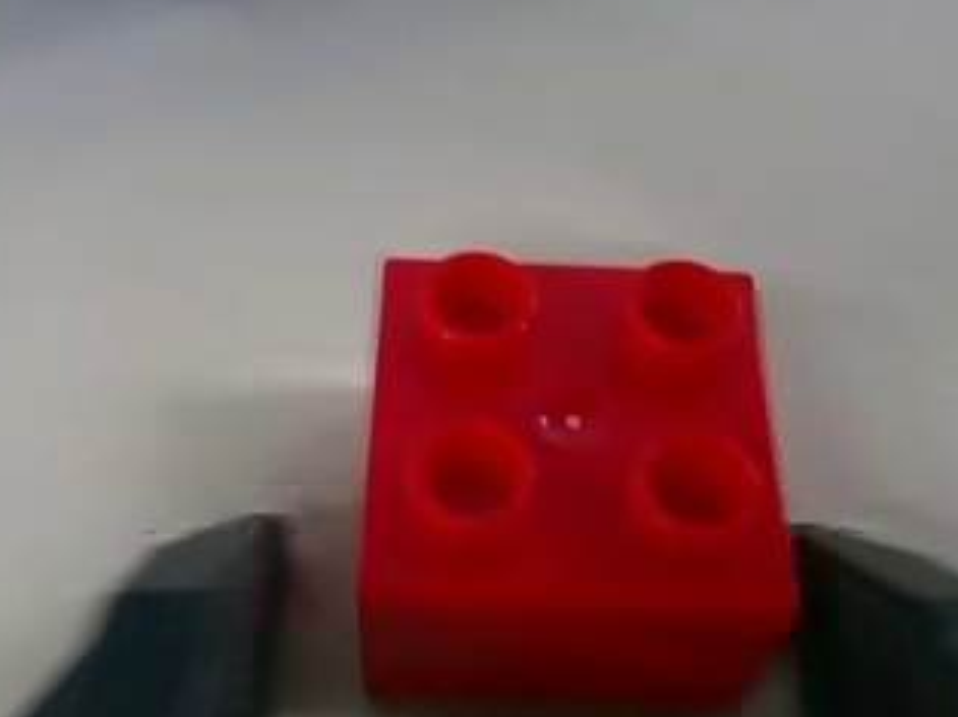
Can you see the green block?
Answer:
no
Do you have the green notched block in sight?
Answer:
no
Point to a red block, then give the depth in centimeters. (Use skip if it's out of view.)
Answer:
(581, 480), 9cm
